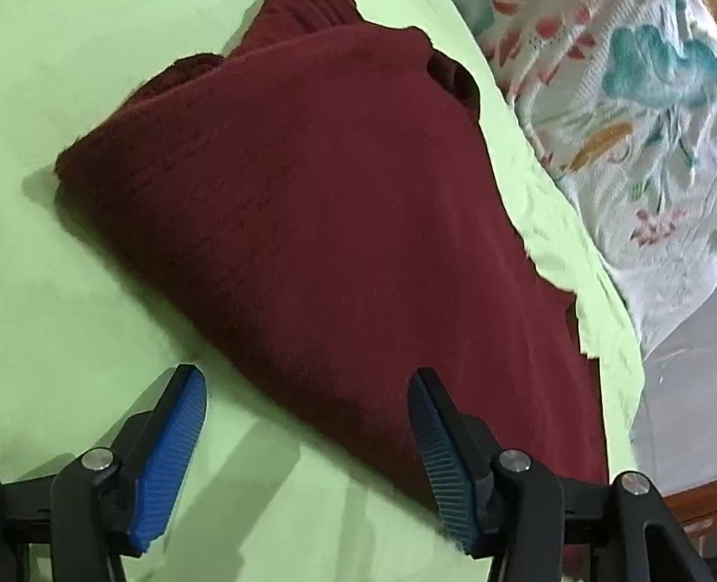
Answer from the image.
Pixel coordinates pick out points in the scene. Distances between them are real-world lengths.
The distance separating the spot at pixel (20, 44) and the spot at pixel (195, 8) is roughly 8cm.
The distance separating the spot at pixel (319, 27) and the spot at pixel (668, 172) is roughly 69cm.
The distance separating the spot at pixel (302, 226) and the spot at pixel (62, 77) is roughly 9cm.
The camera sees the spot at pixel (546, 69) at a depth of 48cm.
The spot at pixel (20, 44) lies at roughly 8cm from the camera.
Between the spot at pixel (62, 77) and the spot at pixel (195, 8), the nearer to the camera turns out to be the spot at pixel (62, 77).
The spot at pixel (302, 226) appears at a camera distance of 13cm.
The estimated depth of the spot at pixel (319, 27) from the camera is 19cm.
